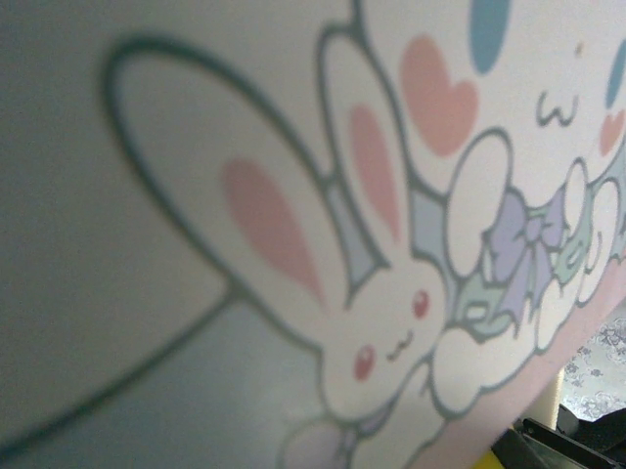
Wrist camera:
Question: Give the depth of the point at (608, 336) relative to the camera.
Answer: The depth is 20.2 inches.

